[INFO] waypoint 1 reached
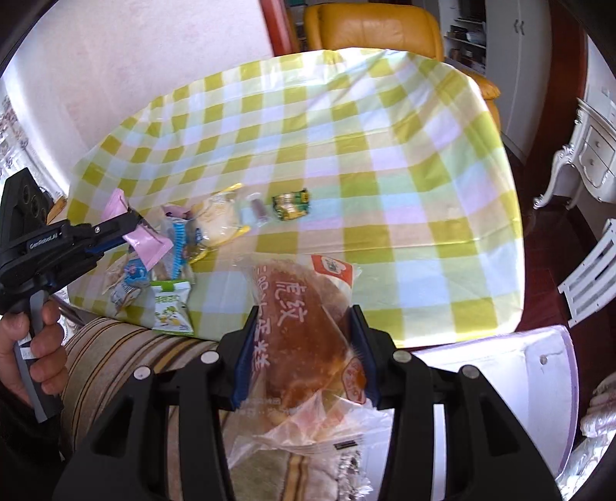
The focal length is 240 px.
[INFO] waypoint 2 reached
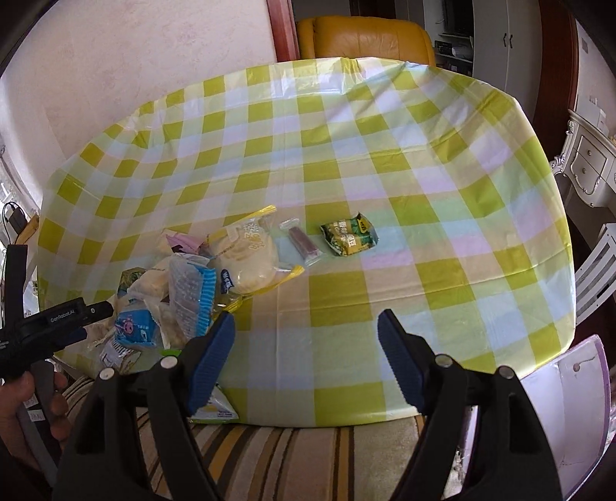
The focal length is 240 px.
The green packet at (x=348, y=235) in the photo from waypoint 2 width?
1.5 inches
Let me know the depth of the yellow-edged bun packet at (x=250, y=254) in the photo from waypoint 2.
8.5 inches
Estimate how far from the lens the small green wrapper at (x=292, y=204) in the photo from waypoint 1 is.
12.1 inches
